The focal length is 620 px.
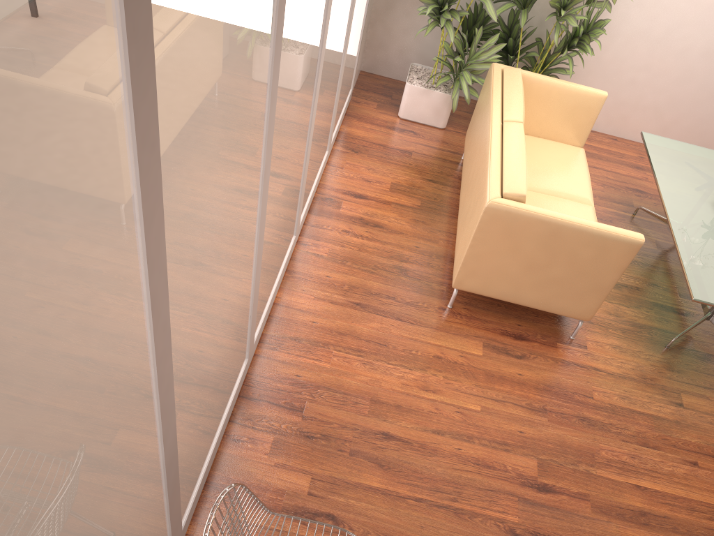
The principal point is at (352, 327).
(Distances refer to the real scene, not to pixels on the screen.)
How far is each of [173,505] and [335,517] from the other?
2.74 ft

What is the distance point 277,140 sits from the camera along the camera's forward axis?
242cm

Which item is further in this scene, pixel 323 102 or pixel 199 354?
pixel 323 102

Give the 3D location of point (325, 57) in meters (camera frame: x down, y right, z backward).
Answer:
(-1.40, -0.14, -3.19)

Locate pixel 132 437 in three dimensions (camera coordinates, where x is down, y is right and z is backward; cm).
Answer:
(27, -54, -150)

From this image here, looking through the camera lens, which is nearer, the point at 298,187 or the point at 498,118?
the point at 298,187

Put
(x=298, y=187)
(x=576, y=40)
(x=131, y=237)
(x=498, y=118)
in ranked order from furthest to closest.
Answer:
(x=576, y=40) → (x=498, y=118) → (x=298, y=187) → (x=131, y=237)

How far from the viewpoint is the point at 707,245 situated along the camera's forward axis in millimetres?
3735

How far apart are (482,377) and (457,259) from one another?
28.8 inches

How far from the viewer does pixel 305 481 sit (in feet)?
9.30

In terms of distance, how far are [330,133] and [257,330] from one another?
185cm

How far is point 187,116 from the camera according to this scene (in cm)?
132

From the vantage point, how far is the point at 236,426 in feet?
9.72

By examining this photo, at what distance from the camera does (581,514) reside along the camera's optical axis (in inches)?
117

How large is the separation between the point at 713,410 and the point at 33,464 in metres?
3.71

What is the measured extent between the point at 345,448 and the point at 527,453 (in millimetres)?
950

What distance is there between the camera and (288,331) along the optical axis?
3424 mm

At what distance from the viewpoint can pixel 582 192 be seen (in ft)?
13.7

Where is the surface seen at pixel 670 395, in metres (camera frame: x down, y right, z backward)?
(0.40, 1.87, -3.62)

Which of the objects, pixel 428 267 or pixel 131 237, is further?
pixel 428 267

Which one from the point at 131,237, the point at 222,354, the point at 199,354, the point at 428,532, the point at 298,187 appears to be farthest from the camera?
the point at 298,187

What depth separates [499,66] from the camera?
14.3 feet

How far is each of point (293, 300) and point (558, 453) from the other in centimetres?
168
